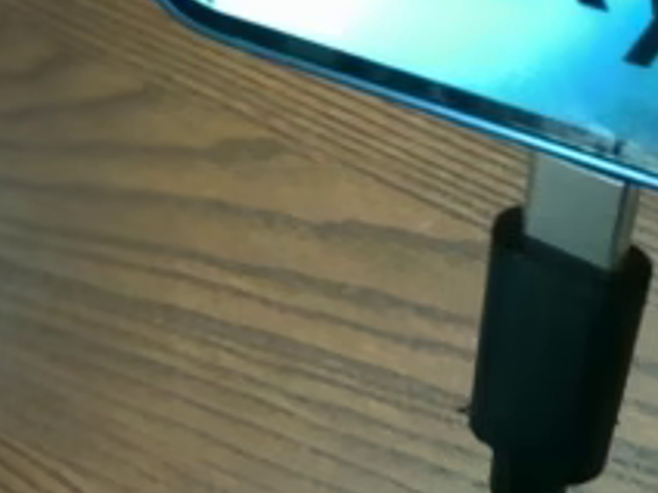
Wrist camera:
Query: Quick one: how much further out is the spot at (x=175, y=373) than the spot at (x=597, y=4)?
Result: approx. 9.9 in
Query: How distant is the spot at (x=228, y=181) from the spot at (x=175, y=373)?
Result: approx. 2.3 in
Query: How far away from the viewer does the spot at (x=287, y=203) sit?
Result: approx. 11.5 in
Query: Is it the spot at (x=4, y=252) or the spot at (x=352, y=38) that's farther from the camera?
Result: the spot at (x=4, y=252)
